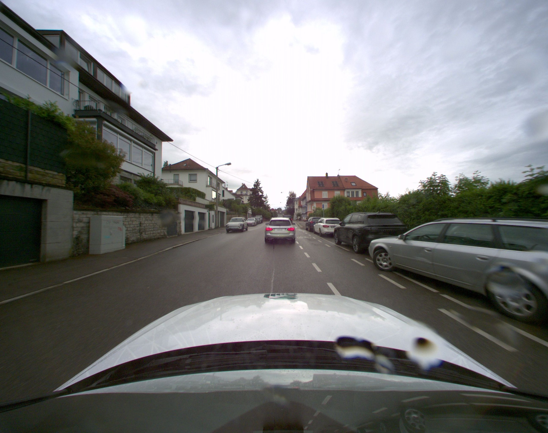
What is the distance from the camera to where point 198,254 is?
8.88 m

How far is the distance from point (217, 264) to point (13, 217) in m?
6.70

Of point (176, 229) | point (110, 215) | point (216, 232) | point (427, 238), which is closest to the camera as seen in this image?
point (427, 238)

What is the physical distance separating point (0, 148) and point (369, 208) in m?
18.6

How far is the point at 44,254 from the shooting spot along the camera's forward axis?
289 inches

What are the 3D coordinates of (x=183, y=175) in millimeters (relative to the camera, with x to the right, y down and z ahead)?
(-18903, -7800, 41106)

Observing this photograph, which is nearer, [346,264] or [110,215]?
[346,264]

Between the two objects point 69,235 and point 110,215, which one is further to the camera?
point 110,215

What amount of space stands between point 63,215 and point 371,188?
192 feet

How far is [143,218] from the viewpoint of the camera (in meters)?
12.7

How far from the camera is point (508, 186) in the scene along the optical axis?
648 cm

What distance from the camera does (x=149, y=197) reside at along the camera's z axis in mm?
14553

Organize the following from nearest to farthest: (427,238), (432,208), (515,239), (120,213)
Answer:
1. (515,239)
2. (427,238)
3. (432,208)
4. (120,213)

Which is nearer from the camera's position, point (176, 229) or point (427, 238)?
point (427, 238)

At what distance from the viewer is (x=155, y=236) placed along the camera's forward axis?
543 inches

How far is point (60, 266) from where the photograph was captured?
265 inches

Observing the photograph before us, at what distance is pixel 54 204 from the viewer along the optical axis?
24.9ft

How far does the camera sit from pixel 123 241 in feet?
33.2

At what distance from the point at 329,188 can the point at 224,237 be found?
1717 inches

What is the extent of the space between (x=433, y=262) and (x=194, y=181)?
4275 centimetres

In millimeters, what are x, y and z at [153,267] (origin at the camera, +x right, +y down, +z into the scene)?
(-4100, 1699, 6739)

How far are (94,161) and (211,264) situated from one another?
744 cm

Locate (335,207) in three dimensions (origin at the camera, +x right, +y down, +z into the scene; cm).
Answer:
(684, -97, 2435)
